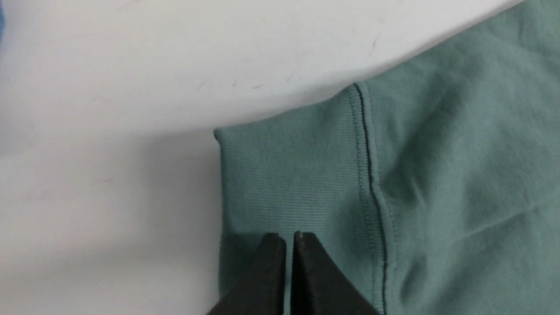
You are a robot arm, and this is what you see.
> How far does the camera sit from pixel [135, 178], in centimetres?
15.8 centimetres.
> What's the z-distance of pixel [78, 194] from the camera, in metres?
0.154 metres.
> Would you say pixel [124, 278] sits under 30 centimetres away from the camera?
Yes.
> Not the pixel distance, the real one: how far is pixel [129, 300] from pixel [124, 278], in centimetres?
0.9 centimetres.
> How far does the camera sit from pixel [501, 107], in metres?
0.180 metres.
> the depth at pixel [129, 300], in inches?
6.0 inches.
